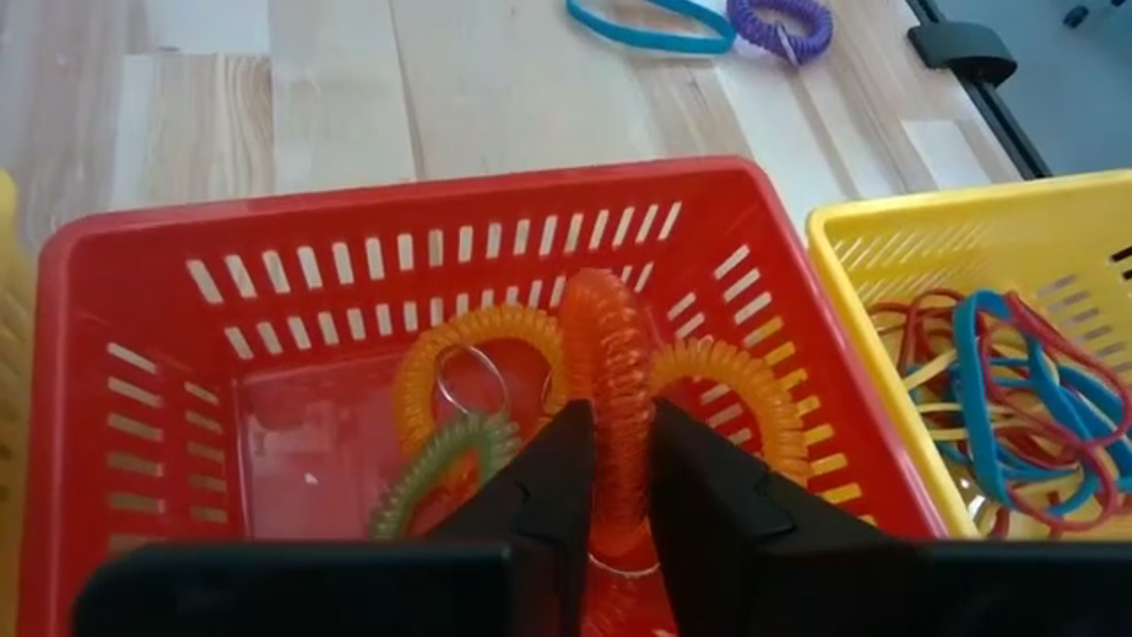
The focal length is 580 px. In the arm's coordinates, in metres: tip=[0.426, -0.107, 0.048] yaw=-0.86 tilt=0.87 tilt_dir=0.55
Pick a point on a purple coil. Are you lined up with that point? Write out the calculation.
Purple coil: at (796, 46)
Where the gripper would land if lowered vertically: (622, 423)
Offset right in the picture ~ 0.103 m
Offset up in the picture ~ 0.201 m
Picture right, in the arm's axes = (cos(yaw), sin(yaw)) = (cos(-0.86), sin(-0.86)) = (0.652, -0.758)
Picture up, in the arm's axes = (-sin(yaw), cos(yaw)) = (0.758, 0.652)
Move = offset right * picture right + offset up * picture up = 0.103 * (0.652, -0.758) + 0.201 * (0.758, 0.652) = (0.220, 0.053) m
Target = tip + move = (0.426, -0.107) + (0.220, 0.053) = (0.646, -0.054) m
Length of the move = sqrt(0.220**2 + 0.053**2) = 0.226 m
Lined up (within 0.02 m)? 0.226 >= 0.02, so no
